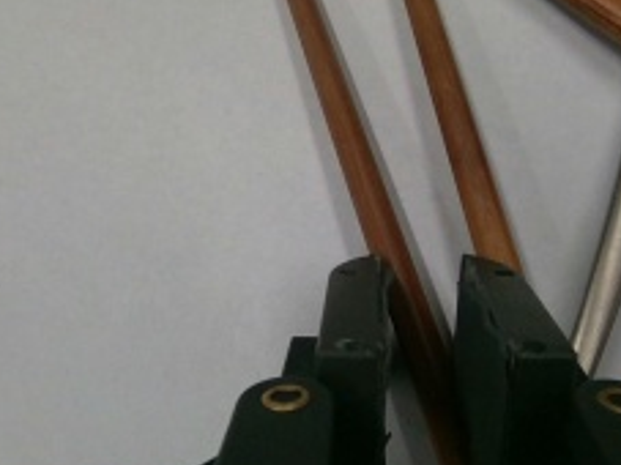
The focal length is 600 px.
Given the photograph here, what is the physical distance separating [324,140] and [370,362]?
0.07 m

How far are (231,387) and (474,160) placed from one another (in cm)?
6.5

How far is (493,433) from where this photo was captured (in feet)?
0.23

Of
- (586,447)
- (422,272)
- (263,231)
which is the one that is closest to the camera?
(586,447)

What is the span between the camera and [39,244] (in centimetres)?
12.5

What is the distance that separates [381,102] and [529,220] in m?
0.04

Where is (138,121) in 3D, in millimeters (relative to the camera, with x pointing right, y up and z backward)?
(-37, 24, -133)

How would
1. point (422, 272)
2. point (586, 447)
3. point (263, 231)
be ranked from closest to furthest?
point (586, 447)
point (422, 272)
point (263, 231)

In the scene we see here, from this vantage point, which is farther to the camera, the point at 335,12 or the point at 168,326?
the point at 335,12

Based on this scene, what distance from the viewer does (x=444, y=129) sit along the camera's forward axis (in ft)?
0.41

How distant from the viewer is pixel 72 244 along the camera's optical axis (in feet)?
0.41

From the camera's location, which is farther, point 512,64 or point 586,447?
point 512,64

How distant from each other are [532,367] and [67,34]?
0.13 meters

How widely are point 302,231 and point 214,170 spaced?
0.02 metres

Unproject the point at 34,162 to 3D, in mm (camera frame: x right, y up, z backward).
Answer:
(-58, 15, -132)

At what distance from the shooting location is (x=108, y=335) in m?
0.12

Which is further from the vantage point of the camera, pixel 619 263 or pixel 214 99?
pixel 214 99

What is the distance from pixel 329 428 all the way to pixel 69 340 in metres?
0.07

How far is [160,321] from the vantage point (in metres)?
0.12

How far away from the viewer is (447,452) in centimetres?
8.6

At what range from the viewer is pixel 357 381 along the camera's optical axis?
0.07 metres

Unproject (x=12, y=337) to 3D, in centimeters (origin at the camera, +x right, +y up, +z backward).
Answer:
(-5.7, -2.1, -11.9)

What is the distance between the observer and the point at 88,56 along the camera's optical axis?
0.459 feet
